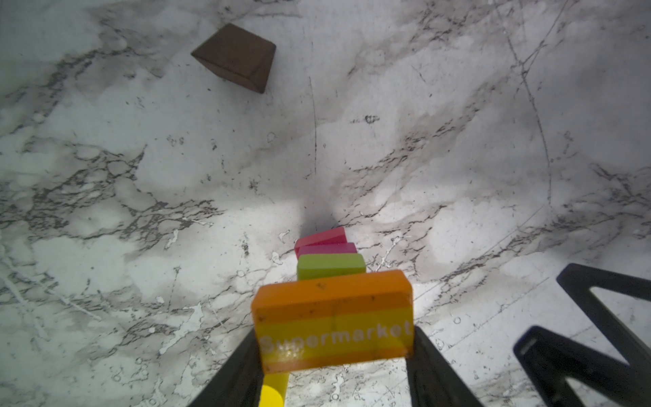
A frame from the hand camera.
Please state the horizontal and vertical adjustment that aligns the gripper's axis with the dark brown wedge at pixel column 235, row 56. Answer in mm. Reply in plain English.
To center the dark brown wedge at pixel column 235, row 56 on the tool axis, the gripper moves 49 millimetres left and 101 millimetres up.
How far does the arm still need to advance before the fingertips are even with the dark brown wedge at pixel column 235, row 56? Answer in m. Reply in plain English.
The approach depth from the fingertips to the dark brown wedge at pixel column 235, row 56 is about 0.077 metres.
